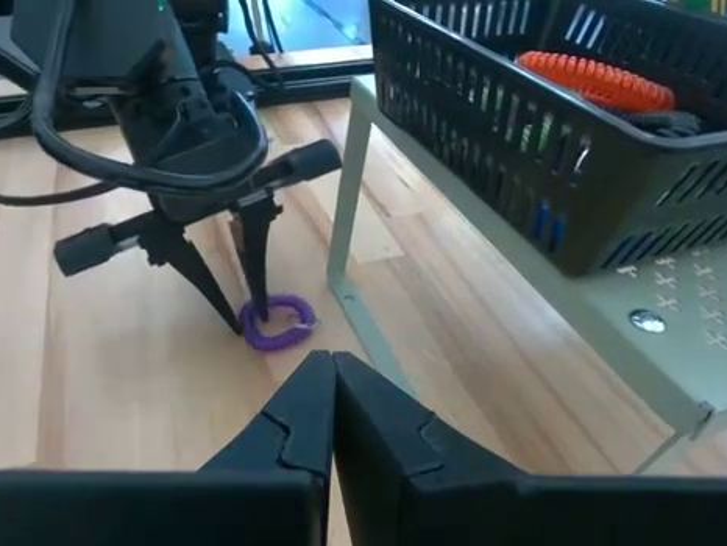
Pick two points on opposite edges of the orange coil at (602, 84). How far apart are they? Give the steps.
True span ≈ 5.9 cm
Edges: (520, 57), (674, 109)
Span in pixels = √((674 - 520)² + (109 - 57)²) = 163 px
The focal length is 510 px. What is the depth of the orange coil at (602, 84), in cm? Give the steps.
Depth = focal length × true span / span in pixels = 510 × 5.9 / 163 = 18.5 cm
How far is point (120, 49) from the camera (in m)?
0.22
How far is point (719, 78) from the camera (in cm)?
18.2
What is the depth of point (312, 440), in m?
0.07
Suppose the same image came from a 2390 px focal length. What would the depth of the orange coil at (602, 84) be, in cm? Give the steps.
Depth = focal length × true span / span in pixels = 2390 × 5.9 / 163 = 86.5 cm
